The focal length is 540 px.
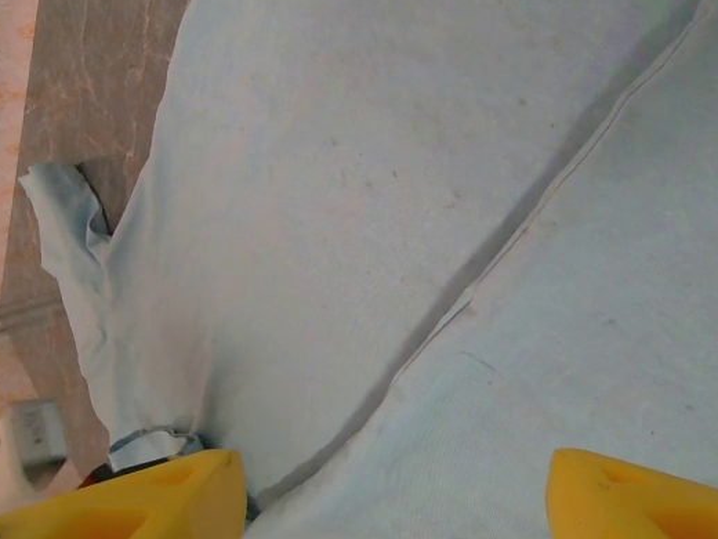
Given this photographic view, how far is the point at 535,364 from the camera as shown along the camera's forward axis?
20.0 centimetres

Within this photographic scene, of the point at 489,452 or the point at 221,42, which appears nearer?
the point at 489,452

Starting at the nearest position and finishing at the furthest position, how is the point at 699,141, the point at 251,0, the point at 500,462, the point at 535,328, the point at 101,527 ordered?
the point at 101,527
the point at 699,141
the point at 535,328
the point at 500,462
the point at 251,0

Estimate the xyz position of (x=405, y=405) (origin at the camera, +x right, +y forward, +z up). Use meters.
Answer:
(0.022, 0.254, -0.064)

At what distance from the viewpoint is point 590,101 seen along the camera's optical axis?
0.161 metres

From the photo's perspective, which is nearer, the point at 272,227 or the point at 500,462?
the point at 500,462

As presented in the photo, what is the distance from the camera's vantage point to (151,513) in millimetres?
71

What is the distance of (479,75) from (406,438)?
6.63 inches

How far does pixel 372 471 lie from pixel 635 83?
0.223m

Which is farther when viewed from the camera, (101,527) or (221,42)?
(221,42)

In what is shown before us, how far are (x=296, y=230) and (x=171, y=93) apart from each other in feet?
0.395

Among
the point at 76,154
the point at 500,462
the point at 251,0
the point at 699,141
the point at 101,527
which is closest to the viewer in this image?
the point at 101,527

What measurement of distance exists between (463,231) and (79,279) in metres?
0.402

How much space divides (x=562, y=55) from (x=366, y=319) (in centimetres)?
14.3

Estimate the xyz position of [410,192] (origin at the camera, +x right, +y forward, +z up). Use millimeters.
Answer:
(21, 218, 31)

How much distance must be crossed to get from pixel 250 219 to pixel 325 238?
0.058 meters

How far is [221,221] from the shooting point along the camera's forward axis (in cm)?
31.9

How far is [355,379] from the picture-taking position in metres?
0.275

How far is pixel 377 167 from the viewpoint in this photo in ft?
0.744

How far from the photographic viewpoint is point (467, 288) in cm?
21.2

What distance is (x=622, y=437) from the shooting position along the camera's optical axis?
183 millimetres

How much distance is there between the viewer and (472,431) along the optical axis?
23.0 cm

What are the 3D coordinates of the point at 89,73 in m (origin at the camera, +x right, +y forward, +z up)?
(-0.186, 0.383, 0.135)
